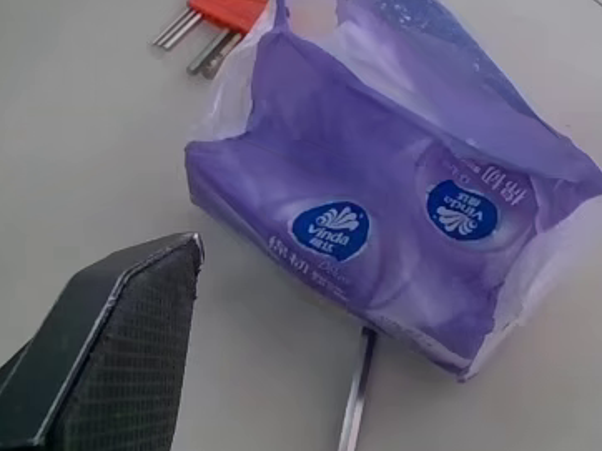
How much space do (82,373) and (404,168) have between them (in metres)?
0.160

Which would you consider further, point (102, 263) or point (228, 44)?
point (228, 44)

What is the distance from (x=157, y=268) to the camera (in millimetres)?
85

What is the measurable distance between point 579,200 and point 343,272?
0.077 metres

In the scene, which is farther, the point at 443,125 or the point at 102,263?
the point at 443,125

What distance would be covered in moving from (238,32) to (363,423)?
184mm

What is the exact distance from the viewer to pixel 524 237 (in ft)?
0.649

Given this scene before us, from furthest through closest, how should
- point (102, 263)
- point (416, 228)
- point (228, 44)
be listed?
1. point (228, 44)
2. point (416, 228)
3. point (102, 263)

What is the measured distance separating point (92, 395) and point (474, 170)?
16.4 centimetres

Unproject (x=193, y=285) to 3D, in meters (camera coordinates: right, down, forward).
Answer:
(-0.017, 0.009, 0.104)

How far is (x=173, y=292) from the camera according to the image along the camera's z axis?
9.1 cm

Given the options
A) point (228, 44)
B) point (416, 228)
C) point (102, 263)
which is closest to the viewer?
point (102, 263)

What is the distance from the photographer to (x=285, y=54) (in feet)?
0.742

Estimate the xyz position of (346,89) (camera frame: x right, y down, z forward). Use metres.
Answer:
(0.016, -0.046, 0.220)

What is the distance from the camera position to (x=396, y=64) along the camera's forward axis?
22.2 cm

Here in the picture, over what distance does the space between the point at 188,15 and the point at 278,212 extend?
138 mm

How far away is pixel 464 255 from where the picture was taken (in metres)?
0.198

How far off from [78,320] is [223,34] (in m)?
0.247

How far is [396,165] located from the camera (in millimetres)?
213

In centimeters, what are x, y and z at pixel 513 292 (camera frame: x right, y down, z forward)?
(6.5, 2.1, 19.9)

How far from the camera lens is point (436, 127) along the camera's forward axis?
0.696ft

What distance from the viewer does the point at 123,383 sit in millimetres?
73

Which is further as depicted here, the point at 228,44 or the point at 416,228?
the point at 228,44
